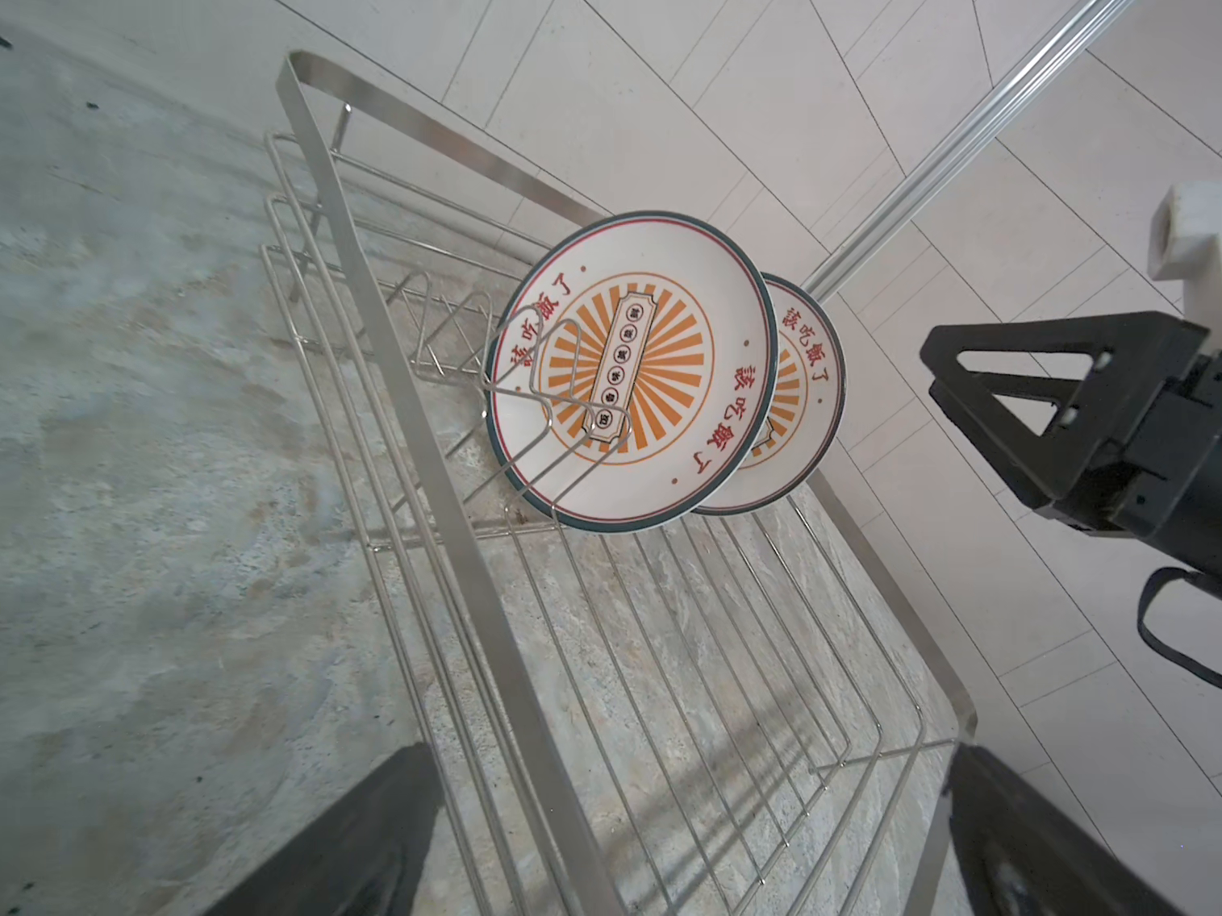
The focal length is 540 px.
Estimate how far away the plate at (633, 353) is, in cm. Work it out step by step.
True span ≈ 17.8 cm
Edges: (632, 214), (632, 530)
Span in pixels = 530 − 214 = 316 px
Depth = focal length × true span / span in pixels = 540 × 17.8 / 316 = 30.4 cm
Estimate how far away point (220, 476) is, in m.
0.222
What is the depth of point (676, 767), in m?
0.298
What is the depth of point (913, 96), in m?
0.644
